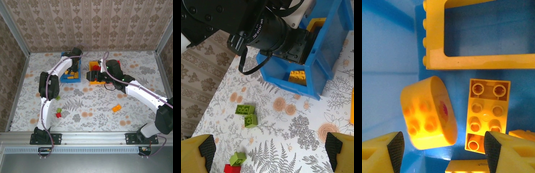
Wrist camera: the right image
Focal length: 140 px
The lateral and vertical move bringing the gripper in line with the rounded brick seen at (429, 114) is 11 mm left and 6 mm up.
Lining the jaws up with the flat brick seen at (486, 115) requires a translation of 34 mm right and 3 mm up.
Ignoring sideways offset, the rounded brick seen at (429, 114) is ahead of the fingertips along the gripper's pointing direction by 19 mm.
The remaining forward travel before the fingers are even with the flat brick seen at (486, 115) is 22 mm.
